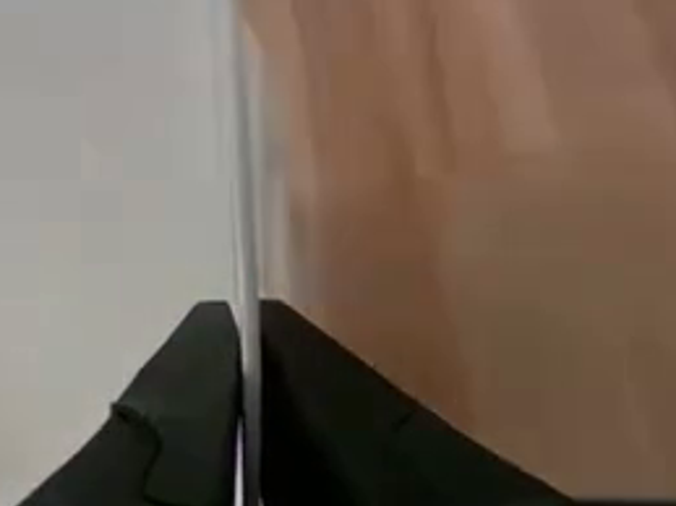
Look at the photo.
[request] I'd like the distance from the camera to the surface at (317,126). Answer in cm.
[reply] 29.9 cm
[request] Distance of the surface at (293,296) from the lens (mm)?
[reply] 277 mm
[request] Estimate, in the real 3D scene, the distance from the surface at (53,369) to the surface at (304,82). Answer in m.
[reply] 0.160 m
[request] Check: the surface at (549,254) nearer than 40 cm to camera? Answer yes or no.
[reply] yes
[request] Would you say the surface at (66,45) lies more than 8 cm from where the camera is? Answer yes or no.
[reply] yes
